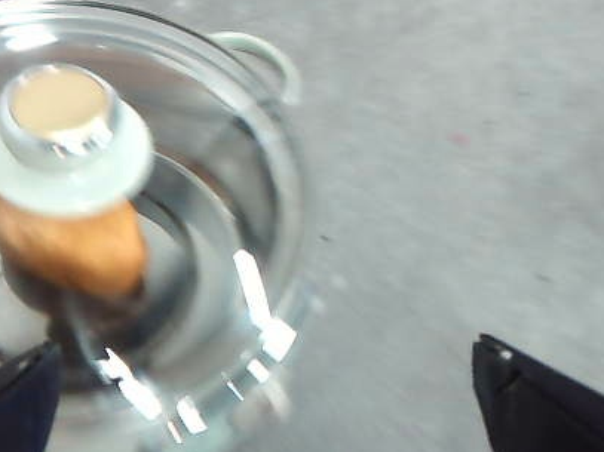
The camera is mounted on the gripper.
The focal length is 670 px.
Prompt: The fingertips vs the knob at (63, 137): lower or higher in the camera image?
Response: In the camera image, the fingertips appear lower than the knob at (63, 137).

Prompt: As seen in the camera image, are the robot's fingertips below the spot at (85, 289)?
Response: Yes.

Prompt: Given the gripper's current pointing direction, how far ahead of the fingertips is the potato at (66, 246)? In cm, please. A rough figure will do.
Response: 20 cm in the pointing direction.

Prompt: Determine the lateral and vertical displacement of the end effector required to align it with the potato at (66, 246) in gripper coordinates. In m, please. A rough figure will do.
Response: You'd move 0.10 m left and 0.06 m down.

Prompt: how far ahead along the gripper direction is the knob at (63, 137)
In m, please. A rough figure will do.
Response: Roughly 0.14 m.

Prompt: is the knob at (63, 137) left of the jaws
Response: Yes

